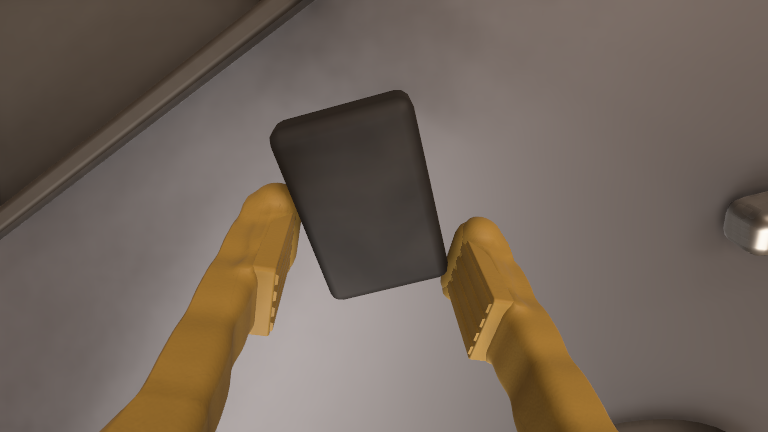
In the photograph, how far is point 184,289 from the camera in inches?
9.63

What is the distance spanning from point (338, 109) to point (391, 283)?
5.6 centimetres

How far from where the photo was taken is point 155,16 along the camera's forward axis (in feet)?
0.56

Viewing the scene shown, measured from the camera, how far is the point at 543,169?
21.9 cm

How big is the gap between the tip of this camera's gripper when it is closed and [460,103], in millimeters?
99

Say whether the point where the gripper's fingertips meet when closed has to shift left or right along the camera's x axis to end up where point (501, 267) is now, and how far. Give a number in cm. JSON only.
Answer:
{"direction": "right", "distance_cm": 3.7}

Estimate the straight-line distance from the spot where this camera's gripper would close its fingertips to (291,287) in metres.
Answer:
0.13

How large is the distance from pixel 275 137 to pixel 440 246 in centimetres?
5.8

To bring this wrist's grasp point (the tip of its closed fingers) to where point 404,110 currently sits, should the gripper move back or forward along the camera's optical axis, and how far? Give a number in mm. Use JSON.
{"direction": "back", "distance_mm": 31}

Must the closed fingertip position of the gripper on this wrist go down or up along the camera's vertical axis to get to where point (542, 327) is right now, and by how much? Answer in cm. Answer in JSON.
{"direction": "down", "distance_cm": 1.8}

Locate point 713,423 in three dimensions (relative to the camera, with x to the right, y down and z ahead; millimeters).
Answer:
(274, 172, 339)

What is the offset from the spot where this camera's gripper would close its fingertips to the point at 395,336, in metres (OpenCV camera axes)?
(0.011, 0.072, 0.137)

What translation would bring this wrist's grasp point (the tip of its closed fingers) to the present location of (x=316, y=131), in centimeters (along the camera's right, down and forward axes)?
(-1.5, -3.0, -3.0)

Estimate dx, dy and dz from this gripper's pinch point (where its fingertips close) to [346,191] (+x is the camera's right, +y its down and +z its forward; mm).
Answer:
(-8, -15, -22)

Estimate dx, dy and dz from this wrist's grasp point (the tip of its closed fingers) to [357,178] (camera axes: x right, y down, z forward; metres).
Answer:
(-0.004, -0.019, -0.023)

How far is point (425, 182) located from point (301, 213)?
37 mm

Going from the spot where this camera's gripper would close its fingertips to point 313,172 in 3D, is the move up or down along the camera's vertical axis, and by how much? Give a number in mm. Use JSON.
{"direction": "up", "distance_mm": 20}

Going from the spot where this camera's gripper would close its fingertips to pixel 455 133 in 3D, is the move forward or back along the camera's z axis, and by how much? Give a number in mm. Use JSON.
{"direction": "forward", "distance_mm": 71}

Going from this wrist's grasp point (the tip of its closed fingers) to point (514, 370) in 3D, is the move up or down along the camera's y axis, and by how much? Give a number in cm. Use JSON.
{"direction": "down", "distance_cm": 2.8}

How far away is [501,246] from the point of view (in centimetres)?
12.6
